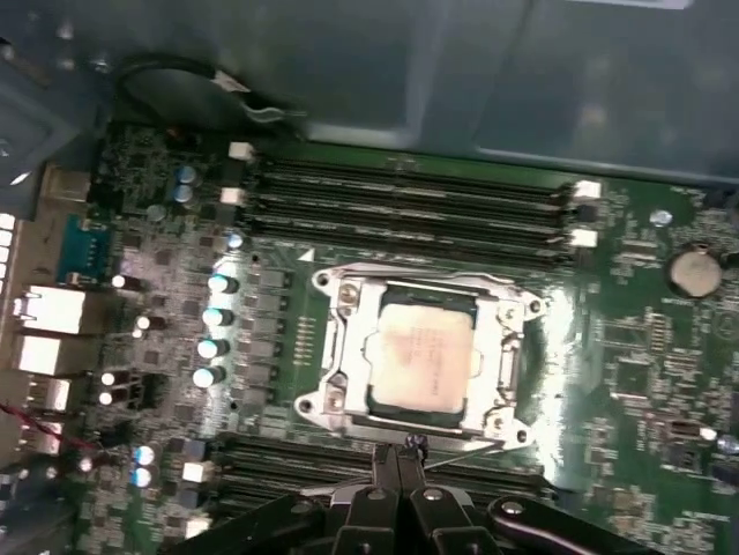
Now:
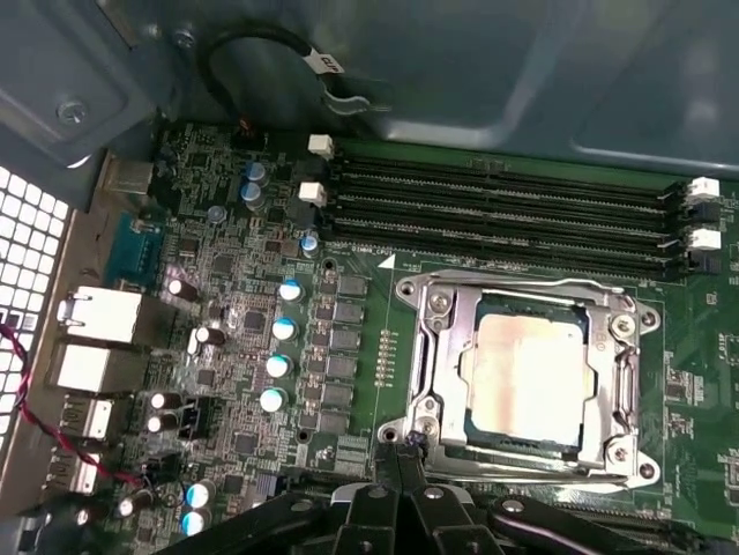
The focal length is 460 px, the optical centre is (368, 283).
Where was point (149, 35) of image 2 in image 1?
[65, 69]
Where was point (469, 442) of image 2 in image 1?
[371, 412]
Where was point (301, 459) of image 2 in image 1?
[233, 425]
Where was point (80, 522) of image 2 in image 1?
[50, 476]
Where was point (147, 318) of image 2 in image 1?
[93, 311]
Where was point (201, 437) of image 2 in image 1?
[148, 407]
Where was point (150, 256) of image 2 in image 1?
[98, 251]
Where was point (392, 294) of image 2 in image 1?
[309, 284]
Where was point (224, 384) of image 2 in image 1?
[167, 363]
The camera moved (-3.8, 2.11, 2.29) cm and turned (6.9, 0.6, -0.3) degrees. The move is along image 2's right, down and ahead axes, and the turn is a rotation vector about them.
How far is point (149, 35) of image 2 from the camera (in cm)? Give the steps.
In image 1: (65, 69)
Lens distortion: small
With the camera's turn undone = (65, 69) rotated by (-6.9, -0.6, 0.3) degrees = (73, 130)
Parallax in y = 130 − 35 = 95 px
Pixels from centre = 130 − 283 = -153 px
Depth = (focal length × move down − pixels from centre × move ahead) / parallax = (460 × 2.11 − (-153) × 2.29) / 95 = (970.6 − (-350.37)) / 95 = 1320.97 / 95 = 13.9 cm
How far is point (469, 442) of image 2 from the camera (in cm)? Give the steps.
In image 1: (371, 412)
Lens distortion: small
With the camera's turn undone = (371, 412) rotated by (-6.9, -0.6, 0.3) degrees = (365, 474)
Parallax in x = 365 − 469 = -104 px
Pixels from centre = 365 − 368 = -3 px
Depth = (focal length × move right − pixels from centre × move ahead) / parallax = (460 × (-3.8) − (-3) × 2.29) / (-104) = (-1748 − (-6.87)) / (-104) = -1741.13 / (-104) = 16.7 cm
